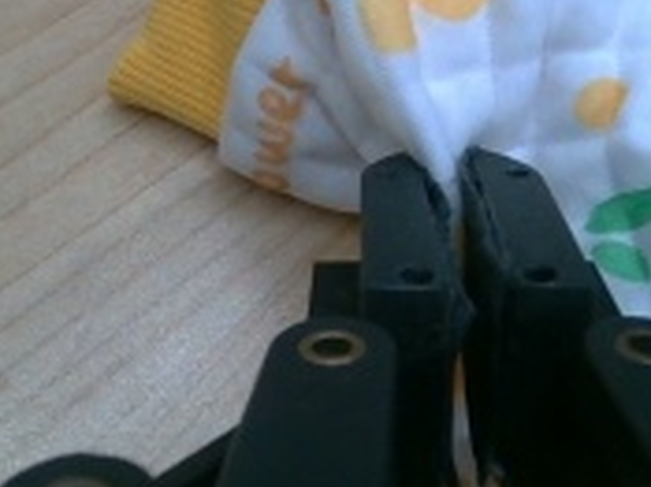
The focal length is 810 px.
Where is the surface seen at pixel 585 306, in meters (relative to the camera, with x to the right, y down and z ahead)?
(0.023, 0.005, 0.070)

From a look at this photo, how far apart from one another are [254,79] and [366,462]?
58 mm

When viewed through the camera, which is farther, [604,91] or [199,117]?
[199,117]

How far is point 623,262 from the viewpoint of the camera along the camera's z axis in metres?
0.086

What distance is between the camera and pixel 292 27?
0.315 feet

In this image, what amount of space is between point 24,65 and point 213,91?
34 mm

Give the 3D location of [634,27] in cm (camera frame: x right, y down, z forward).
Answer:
(3.5, -2.4, 8.7)

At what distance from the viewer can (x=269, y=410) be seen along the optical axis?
6.2 cm

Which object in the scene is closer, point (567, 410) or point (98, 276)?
point (567, 410)

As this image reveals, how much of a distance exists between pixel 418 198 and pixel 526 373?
21 millimetres

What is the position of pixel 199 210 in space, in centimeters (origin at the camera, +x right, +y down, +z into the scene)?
(-2.0, -0.5, 12.9)

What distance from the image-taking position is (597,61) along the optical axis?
8.7 centimetres

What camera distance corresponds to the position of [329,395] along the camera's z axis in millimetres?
63

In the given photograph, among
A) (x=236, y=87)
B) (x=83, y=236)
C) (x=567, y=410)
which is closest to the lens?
(x=567, y=410)

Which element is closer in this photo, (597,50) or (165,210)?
(597,50)

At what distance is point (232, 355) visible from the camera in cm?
12.1

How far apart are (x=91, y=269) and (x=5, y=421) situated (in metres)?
0.024

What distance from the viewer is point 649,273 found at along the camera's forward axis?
85mm

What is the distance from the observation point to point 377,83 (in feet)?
0.281

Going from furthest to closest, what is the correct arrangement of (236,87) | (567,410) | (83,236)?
(83,236) → (236,87) → (567,410)

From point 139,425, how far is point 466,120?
0.063m

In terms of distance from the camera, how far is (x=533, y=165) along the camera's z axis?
0.092 meters

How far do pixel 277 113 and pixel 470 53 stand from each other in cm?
2.8
